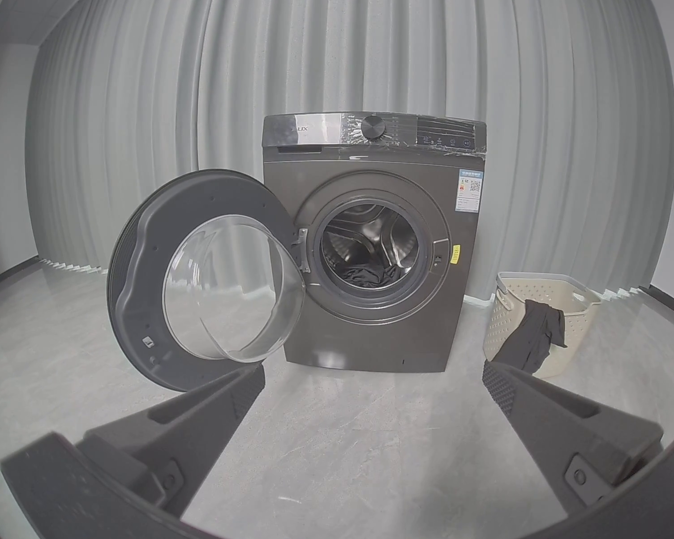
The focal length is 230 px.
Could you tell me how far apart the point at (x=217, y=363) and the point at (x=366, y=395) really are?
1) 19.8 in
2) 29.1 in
1)
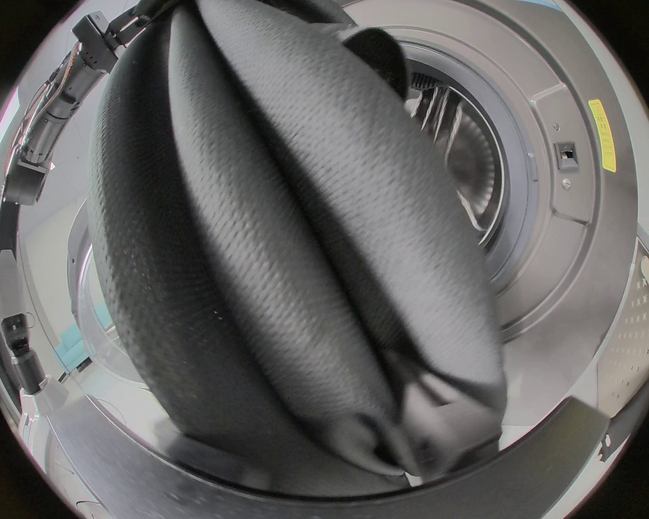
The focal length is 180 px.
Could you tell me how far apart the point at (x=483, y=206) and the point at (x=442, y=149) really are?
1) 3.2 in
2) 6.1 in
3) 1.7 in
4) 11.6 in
2)
